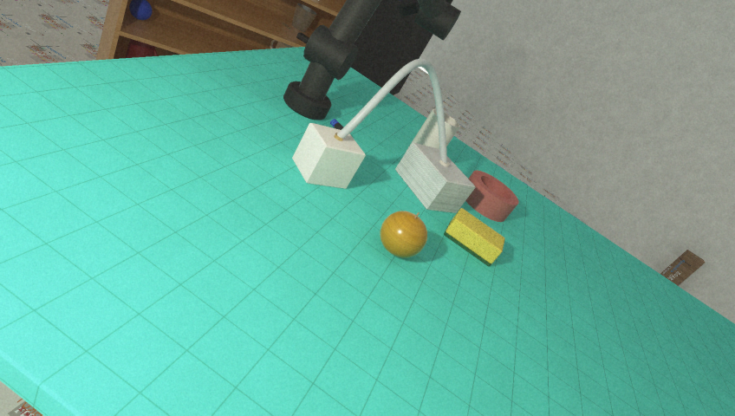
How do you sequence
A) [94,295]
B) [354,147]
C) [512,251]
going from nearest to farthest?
[94,295] < [354,147] < [512,251]

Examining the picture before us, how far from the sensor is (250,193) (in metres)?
0.61

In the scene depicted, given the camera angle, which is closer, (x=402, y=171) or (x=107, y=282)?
(x=107, y=282)

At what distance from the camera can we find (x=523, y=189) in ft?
4.14

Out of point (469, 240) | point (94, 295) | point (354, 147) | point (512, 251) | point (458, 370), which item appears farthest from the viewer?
point (512, 251)

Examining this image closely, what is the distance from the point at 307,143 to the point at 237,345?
1.210 feet

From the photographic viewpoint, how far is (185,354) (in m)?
0.39

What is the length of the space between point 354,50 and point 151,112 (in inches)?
15.18

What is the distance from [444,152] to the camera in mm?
864

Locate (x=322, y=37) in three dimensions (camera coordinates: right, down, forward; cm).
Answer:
(-8.1, -31.0, 84.6)

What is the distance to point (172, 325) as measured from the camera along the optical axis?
1.316 ft

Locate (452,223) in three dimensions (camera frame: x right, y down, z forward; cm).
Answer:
(14.3, 2.6, 78.8)

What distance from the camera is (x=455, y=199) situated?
2.835 feet

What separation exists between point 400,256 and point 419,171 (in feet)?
0.85

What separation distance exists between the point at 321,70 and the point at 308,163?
0.832 feet

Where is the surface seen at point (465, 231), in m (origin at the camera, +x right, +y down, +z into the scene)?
(0.166, 0.040, 0.783)

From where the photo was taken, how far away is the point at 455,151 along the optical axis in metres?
1.22

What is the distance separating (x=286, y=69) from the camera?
3.490 ft

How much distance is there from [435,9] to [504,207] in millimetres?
443

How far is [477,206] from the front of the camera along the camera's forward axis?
0.96m

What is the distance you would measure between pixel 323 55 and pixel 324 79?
48mm

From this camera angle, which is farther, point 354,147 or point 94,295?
point 354,147

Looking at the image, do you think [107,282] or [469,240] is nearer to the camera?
[107,282]
